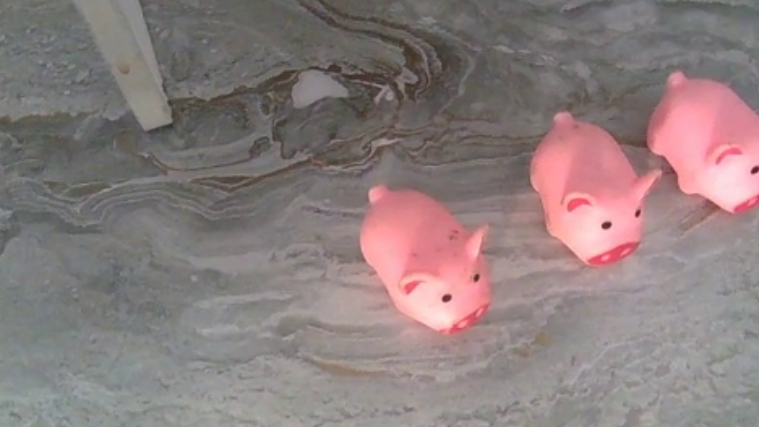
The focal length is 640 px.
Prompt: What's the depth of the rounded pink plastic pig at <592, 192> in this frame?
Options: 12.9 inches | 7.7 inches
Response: 7.7 inches

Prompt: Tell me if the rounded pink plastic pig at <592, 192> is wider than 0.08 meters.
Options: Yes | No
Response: No

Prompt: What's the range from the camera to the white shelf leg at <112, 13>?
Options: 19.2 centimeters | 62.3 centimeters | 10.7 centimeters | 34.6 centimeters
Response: 19.2 centimeters

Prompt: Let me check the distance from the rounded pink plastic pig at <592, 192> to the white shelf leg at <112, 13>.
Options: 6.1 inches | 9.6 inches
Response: 6.1 inches

